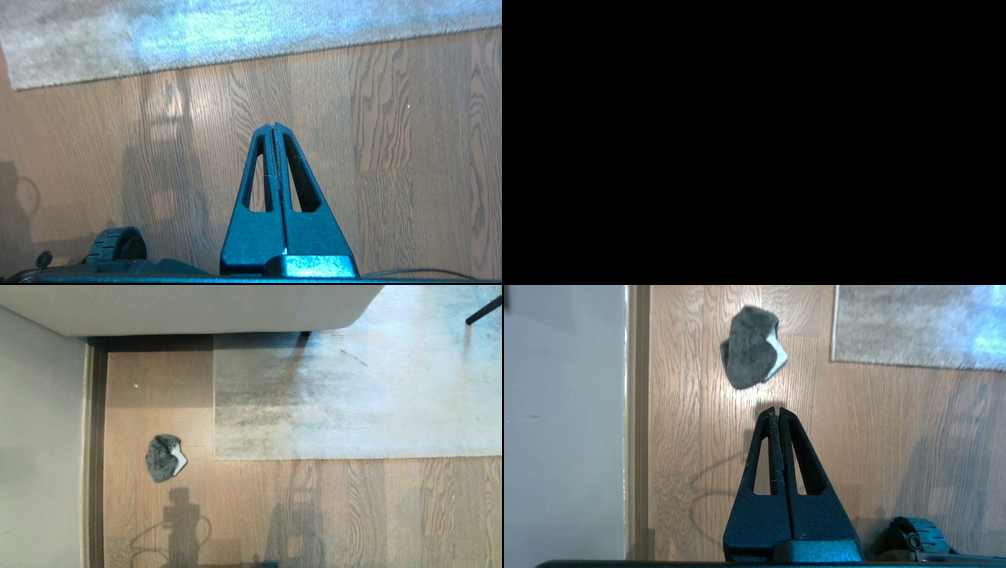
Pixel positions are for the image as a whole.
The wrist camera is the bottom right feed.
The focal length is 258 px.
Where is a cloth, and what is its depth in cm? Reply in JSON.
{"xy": [750, 359], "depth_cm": 53.3}
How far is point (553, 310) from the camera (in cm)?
31.6
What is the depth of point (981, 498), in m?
0.596
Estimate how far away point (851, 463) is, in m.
0.593
